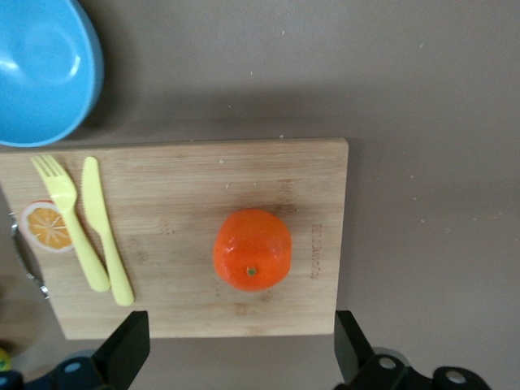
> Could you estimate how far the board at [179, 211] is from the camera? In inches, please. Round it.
Around 12 in.
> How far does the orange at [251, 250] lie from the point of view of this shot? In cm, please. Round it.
The depth is 26 cm.
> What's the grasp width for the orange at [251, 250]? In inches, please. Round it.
Around 3 in across.
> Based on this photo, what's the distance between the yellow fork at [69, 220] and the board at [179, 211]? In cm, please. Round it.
About 11 cm.
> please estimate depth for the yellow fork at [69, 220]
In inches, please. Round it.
Around 12 in.
